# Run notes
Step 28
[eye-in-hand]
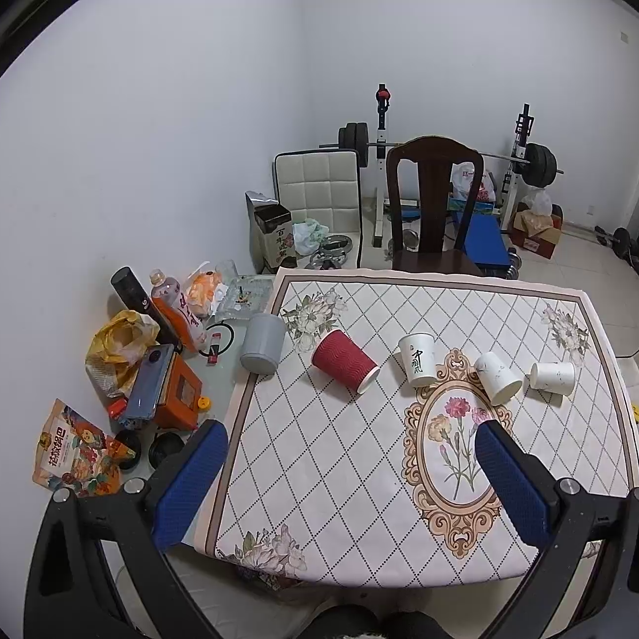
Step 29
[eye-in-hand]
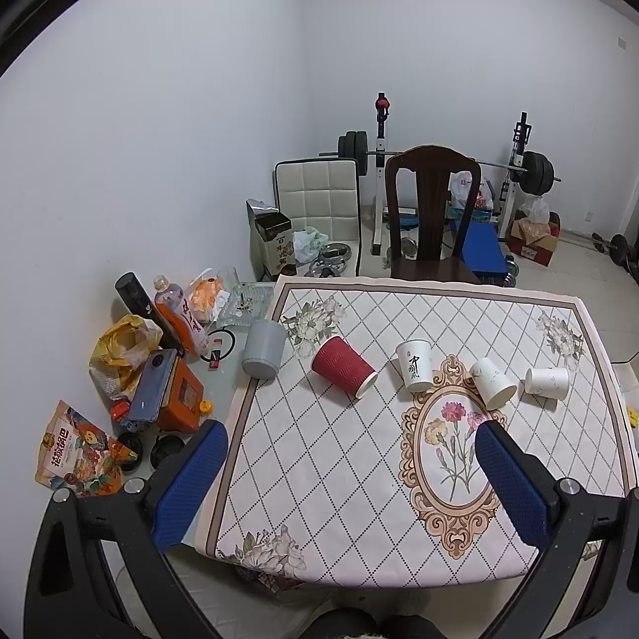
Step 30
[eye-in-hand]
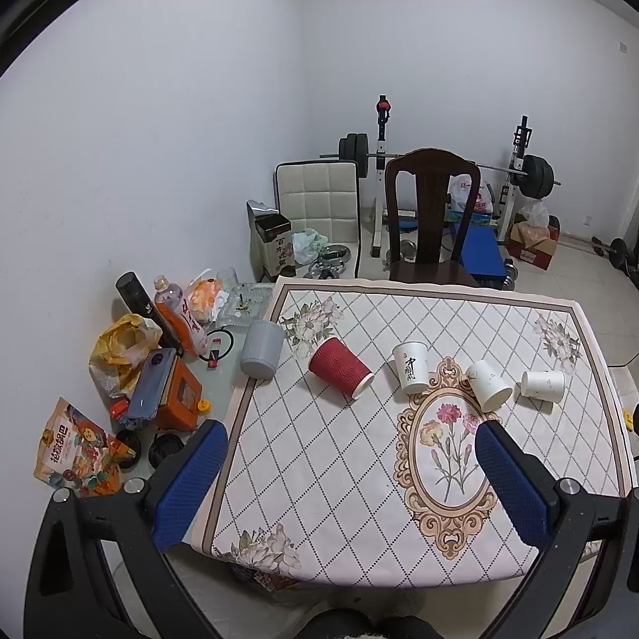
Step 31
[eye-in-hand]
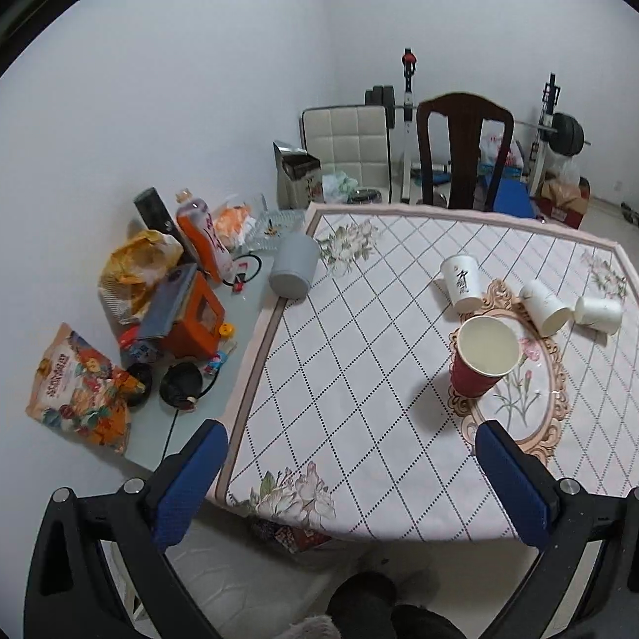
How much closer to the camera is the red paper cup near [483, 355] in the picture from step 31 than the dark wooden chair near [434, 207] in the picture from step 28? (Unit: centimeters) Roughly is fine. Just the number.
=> 83
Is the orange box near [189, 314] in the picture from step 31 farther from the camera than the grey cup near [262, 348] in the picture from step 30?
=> no
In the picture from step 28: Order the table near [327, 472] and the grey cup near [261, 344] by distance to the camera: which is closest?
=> table
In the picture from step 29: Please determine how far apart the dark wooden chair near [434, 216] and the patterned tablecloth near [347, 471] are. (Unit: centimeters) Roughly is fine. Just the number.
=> 112
